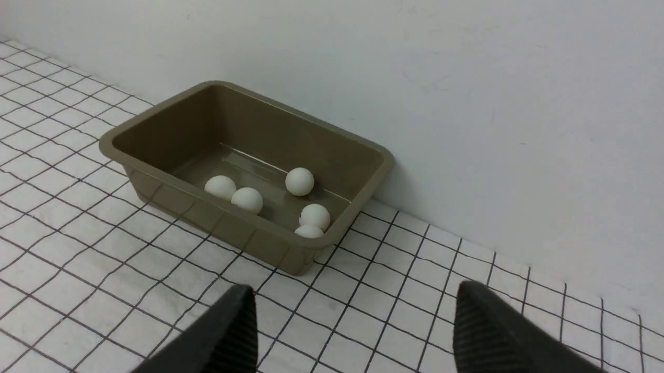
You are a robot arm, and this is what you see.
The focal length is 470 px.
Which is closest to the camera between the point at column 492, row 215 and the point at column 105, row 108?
point at column 492, row 215
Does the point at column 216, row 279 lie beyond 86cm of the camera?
no
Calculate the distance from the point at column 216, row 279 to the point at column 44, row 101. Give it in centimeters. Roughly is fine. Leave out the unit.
45
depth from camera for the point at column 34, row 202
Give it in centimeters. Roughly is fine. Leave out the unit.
58
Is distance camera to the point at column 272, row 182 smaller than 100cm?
yes
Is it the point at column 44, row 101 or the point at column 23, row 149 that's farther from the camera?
point at column 44, row 101
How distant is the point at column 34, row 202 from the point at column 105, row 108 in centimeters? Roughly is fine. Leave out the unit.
23
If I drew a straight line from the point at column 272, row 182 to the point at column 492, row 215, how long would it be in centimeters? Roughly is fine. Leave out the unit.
31
